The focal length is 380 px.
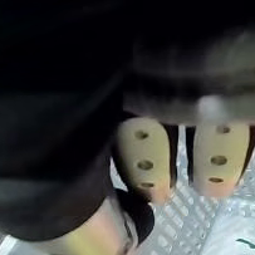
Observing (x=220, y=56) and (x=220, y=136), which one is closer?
(x=220, y=56)

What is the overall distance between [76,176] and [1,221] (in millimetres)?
18

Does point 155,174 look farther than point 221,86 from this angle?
Yes

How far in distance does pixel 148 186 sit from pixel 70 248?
2.9 cm

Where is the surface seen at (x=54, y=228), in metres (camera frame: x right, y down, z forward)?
(-0.016, 0.021, 0.079)

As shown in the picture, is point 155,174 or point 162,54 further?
point 155,174

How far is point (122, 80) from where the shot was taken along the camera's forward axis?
7.0 centimetres

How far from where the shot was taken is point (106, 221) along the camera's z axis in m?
0.09

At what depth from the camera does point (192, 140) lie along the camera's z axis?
3.58 inches

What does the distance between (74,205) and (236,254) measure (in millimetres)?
276

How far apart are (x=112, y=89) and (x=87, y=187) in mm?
21

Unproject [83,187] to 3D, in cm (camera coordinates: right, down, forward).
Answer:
(-0.9, 1.2, 7.5)

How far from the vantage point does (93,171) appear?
0.07 meters

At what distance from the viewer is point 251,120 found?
0.212ft

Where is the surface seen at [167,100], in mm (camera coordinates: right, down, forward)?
(7, -5, 70)

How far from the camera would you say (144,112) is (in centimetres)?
7.5

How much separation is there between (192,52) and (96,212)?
0.04 metres

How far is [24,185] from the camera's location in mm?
68

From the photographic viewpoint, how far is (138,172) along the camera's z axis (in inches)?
3.92

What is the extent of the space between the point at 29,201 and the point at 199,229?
0.937 feet

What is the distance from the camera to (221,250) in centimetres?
32.5
